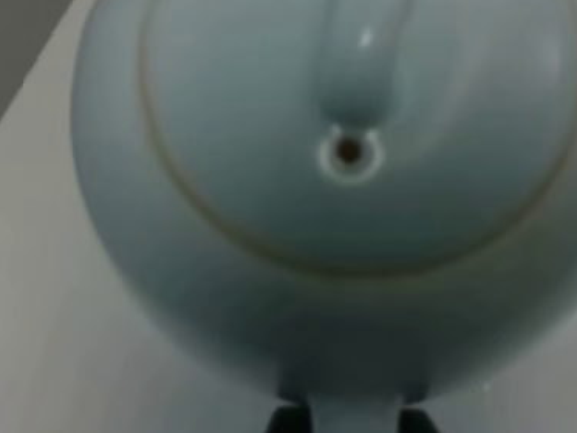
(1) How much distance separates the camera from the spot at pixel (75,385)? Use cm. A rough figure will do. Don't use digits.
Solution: Thirty-three centimetres
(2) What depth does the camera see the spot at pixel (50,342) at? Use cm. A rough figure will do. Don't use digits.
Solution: Thirty-four centimetres
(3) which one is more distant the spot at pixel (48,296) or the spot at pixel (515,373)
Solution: The spot at pixel (48,296)
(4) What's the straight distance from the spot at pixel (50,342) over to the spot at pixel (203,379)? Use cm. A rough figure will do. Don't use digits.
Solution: Six centimetres
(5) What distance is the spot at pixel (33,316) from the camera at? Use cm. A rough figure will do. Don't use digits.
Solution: Thirty-four centimetres
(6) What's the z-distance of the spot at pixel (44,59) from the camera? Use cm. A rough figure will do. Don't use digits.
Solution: Thirty-six centimetres
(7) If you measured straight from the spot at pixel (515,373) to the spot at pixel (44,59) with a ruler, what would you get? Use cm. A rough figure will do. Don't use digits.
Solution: Twenty-one centimetres
